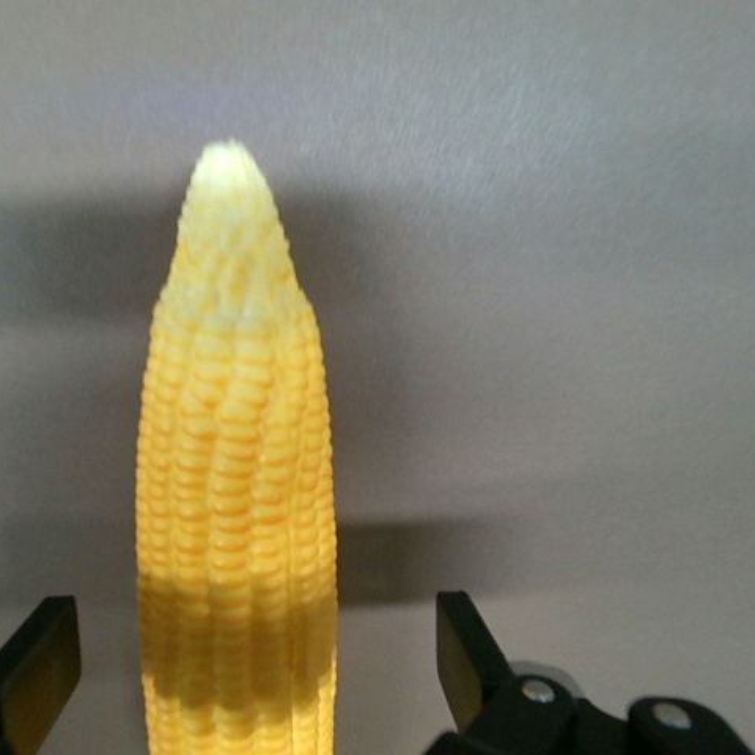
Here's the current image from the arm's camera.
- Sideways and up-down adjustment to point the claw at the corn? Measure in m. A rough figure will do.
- Left: 0.00 metres, then up: 0.04 metres
